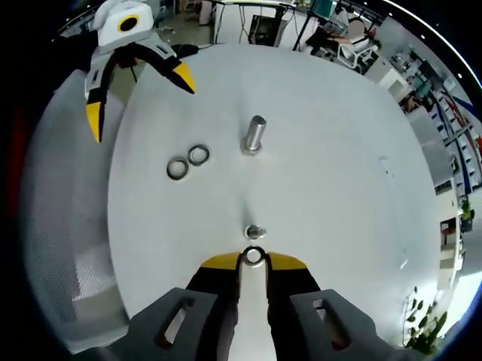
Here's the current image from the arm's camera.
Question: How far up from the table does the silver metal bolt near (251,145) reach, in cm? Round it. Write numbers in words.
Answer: Seven centimetres.

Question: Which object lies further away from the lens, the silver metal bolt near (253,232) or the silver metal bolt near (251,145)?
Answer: The silver metal bolt near (251,145).

